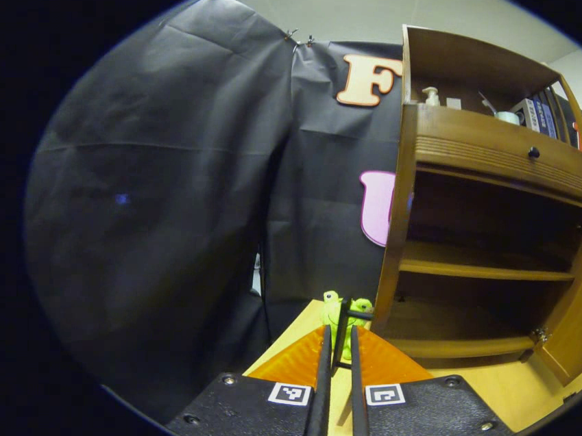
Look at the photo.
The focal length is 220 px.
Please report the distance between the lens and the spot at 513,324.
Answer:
13.8in
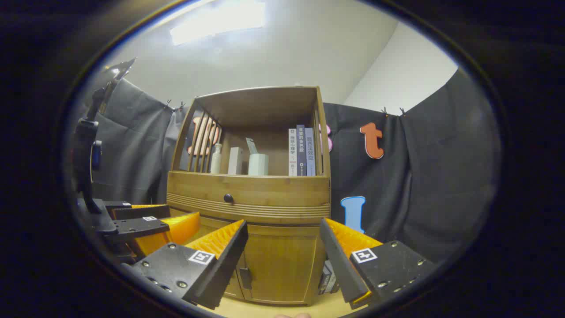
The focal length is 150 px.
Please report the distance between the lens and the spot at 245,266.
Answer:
12.0in
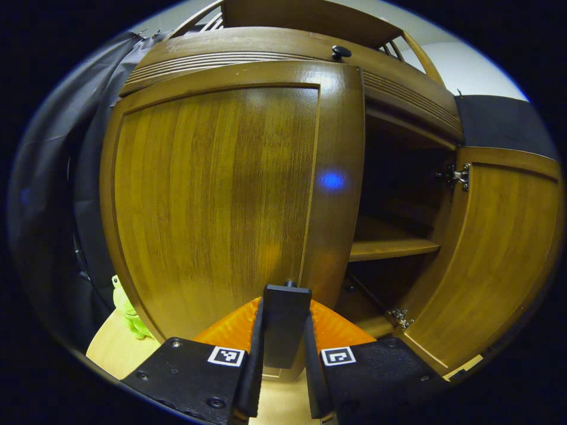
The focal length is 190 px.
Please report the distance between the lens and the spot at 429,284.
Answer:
11.1in
